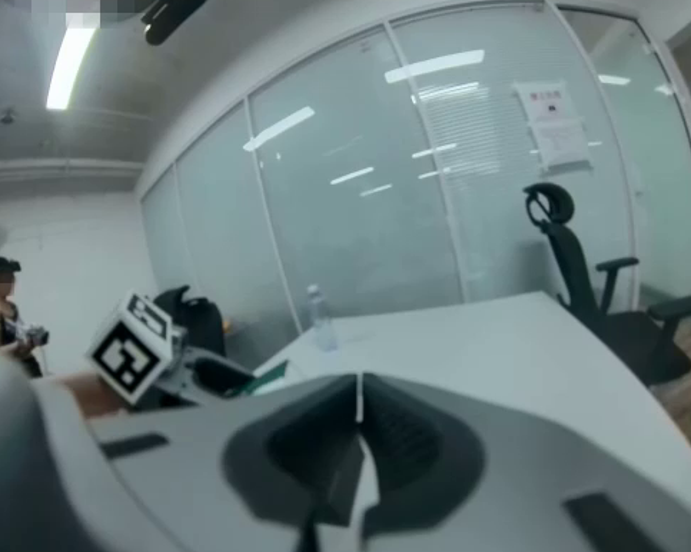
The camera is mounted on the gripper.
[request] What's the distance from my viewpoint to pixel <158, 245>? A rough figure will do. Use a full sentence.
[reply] In this image, the depth of pixel <158, 245> is roughly 214 centimetres.
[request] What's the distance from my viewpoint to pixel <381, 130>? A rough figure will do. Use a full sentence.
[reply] In this image, the depth of pixel <381, 130> is roughly 100 centimetres.
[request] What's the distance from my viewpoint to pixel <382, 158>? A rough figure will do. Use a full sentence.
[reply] In this image, the depth of pixel <382, 158> is roughly 104 centimetres.
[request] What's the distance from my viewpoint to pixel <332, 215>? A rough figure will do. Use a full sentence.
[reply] In this image, the depth of pixel <332, 215> is roughly 122 centimetres.
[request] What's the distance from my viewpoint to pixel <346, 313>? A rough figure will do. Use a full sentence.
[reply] In this image, the depth of pixel <346, 313> is roughly 132 centimetres.
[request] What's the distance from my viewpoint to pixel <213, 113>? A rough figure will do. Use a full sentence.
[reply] In this image, the depth of pixel <213, 113> is roughly 144 centimetres.
